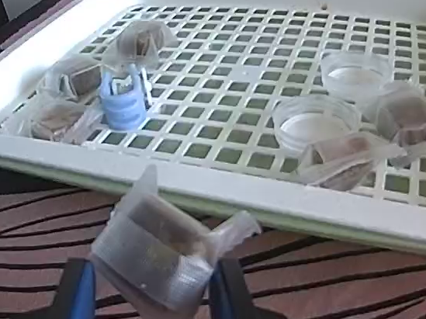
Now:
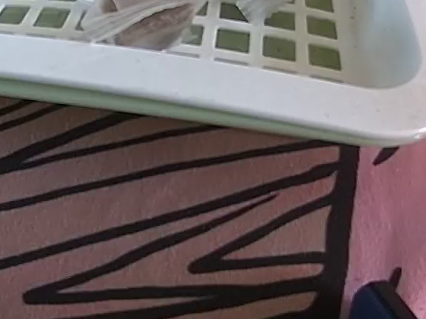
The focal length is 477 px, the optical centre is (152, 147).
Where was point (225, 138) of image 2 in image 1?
[389, 258]
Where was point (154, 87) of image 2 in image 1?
[349, 218]
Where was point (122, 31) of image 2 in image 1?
[327, 179]
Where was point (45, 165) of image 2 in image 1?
[257, 272]
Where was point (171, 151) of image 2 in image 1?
[350, 267]
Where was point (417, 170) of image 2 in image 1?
out of view
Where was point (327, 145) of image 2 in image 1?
out of view
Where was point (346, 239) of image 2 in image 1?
out of view
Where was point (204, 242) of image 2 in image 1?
out of view
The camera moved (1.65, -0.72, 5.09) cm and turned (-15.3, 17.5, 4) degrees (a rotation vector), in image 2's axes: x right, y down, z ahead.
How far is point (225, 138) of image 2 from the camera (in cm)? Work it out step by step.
In image 1: (389, 258)
Lens distortion: too large to triangulate
Estimated depth ≈ 14.0 cm
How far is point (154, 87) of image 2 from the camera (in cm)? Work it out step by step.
In image 1: (349, 218)
Lens distortion: too large to triangulate
Estimated depth ≈ 10.4 cm
